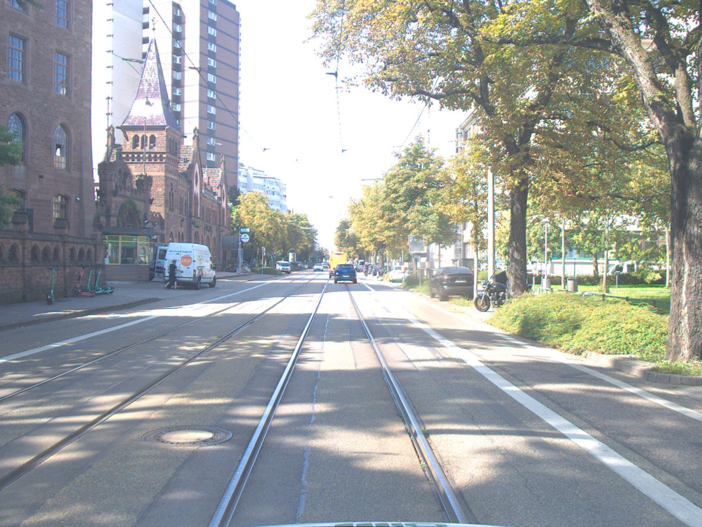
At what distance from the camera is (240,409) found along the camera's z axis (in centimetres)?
729

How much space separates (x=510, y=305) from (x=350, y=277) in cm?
3556

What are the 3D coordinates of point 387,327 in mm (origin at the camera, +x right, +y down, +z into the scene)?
(872, 1452, 16858)

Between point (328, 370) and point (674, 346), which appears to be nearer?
point (328, 370)

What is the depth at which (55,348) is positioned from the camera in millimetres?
12514

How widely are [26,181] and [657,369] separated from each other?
3448 centimetres

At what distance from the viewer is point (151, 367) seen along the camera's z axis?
10.1 metres

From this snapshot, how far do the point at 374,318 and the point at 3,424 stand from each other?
45.1 feet

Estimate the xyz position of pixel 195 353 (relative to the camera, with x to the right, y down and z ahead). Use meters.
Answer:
(-2.56, 1.42, 11.74)

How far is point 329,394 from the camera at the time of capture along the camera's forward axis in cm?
818

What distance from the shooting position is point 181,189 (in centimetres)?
6524

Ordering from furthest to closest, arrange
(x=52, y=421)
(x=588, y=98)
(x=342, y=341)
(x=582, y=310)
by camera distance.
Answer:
(x=588, y=98) → (x=582, y=310) → (x=342, y=341) → (x=52, y=421)

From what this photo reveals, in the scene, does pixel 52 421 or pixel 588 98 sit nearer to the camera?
pixel 52 421

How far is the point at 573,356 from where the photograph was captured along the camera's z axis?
12.5m

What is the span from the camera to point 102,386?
8425 millimetres

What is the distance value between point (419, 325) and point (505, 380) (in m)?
8.20

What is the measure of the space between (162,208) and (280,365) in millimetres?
51304

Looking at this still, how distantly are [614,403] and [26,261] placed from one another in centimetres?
2053

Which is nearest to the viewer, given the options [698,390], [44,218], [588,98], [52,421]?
[52,421]

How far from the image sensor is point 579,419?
23.4 feet

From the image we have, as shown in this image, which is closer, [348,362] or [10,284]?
[348,362]

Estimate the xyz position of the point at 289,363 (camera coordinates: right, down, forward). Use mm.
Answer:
(-939, 1457, 10826)

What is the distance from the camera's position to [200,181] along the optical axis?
237ft
